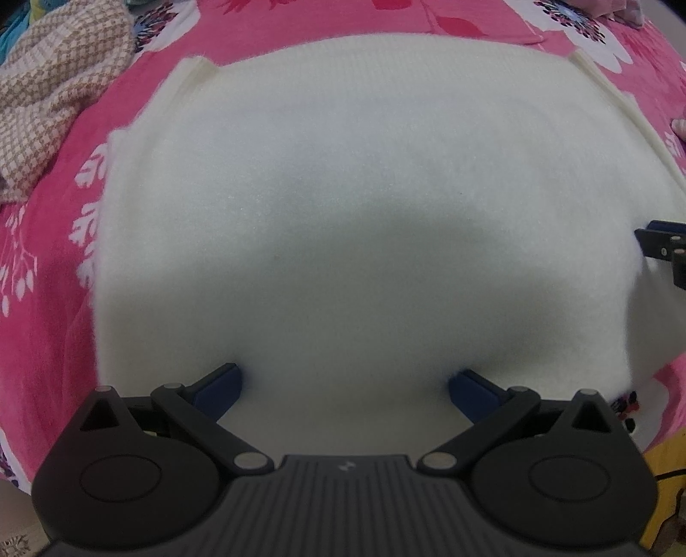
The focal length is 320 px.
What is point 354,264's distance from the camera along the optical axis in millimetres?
135

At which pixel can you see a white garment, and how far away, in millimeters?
(365, 214), 138 millimeters

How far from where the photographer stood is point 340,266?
0.444 feet

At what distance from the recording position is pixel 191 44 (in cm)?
21.2

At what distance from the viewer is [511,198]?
0.14 m

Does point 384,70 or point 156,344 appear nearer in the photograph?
point 156,344

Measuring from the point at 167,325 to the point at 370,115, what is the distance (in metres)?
0.14

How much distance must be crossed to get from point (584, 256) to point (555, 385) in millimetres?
67

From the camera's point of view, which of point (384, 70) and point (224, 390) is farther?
point (384, 70)

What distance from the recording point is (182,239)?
13.6cm

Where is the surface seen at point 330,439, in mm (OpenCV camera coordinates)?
(-7, 64, 134)

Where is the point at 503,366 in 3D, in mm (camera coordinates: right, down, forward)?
(71, 32, 131)

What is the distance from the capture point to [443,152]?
0.466 feet

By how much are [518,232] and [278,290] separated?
0.372ft

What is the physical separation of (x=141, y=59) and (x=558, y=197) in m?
0.38

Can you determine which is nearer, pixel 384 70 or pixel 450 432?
pixel 450 432

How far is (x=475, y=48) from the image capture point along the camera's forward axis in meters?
0.17

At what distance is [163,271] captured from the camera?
13.3 centimetres

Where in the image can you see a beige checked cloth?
(52,94)
